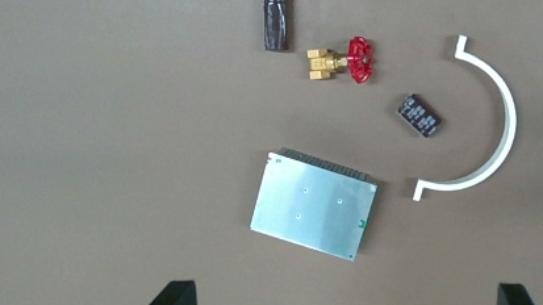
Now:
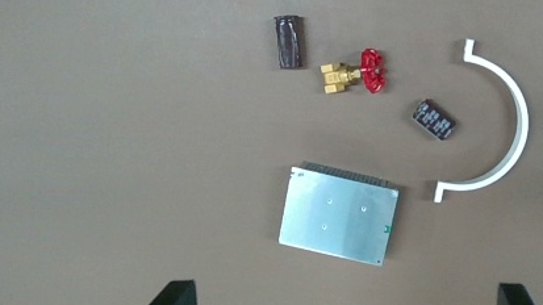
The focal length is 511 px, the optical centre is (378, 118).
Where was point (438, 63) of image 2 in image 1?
[428, 58]
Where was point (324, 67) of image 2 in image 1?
[310, 52]
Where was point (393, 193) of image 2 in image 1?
[371, 188]
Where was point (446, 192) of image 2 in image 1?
[426, 191]
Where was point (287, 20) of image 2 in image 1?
[276, 0]
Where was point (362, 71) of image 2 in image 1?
[349, 59]
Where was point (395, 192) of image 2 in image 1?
[373, 187]
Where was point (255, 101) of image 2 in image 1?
[237, 82]
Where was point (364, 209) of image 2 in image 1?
[340, 202]
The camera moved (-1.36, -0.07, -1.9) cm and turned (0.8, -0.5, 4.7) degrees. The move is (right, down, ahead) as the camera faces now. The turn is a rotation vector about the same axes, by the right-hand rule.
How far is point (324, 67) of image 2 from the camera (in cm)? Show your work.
In image 1: (310, 52)
Lens distortion: small
Corrected for the turn = (310, 52) rotated by (-0.8, 0.5, -4.7) degrees = (310, 65)
Shift in x = 310 − 324 = -14 px
Pixels from centre = 310 − 378 = -68 px
Depth = (focal length × move right − pixels from centre × move ahead) ÷ shift = (511 × (-1.36) − (-68) × (-1.9)) ÷ (-14) = (-694.96 − 129.2) ÷ (-14) = -824.16 ÷ (-14) = 58.9 cm
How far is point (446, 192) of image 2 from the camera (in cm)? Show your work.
In image 1: (426, 191)
Lens distortion: small
Corrected for the turn = (426, 191) rotated by (-0.8, 0.5, -4.7) degrees = (437, 194)
Shift in x = 437 − 446 = -9 px, too small to triangulate
Depth ≈ 63.7 cm
